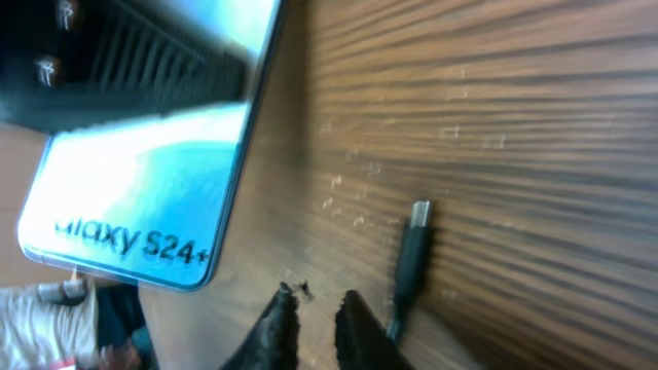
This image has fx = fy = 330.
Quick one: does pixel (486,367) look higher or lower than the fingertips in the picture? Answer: Lower
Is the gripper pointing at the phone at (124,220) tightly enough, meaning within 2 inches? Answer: No
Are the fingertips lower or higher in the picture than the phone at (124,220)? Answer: Lower
